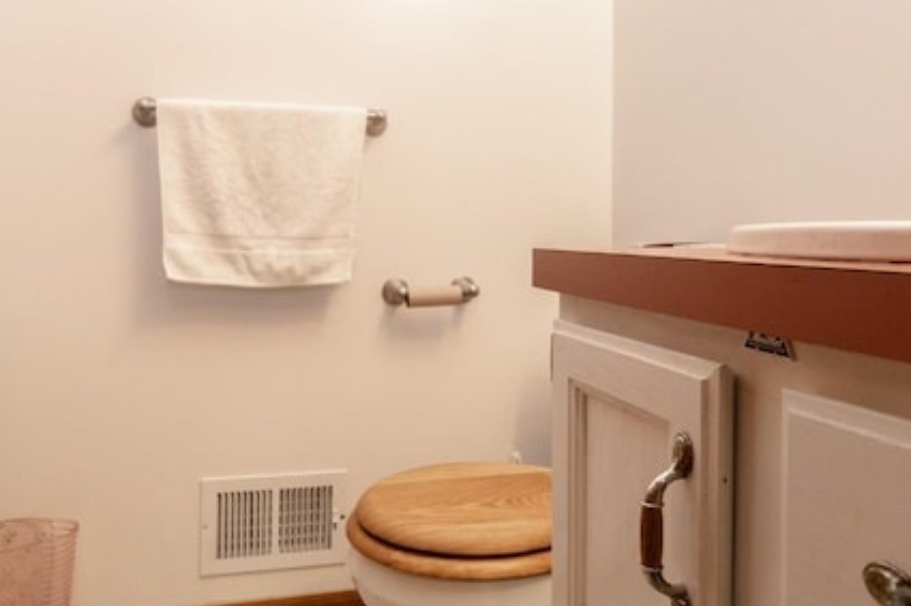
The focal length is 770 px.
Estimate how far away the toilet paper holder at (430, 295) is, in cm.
161.9
